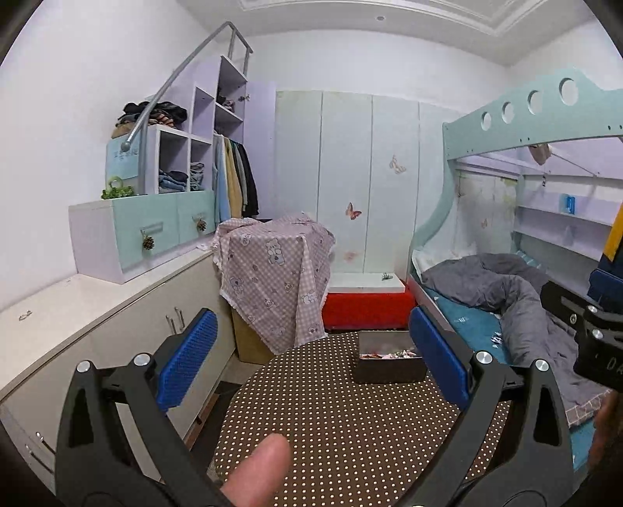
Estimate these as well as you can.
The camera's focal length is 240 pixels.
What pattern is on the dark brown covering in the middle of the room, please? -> Small white dots
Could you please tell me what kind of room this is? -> A bedroom
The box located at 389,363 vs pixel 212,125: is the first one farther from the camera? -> no
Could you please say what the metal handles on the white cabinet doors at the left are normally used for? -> They are used for pulling the cabinet doors open and closed.
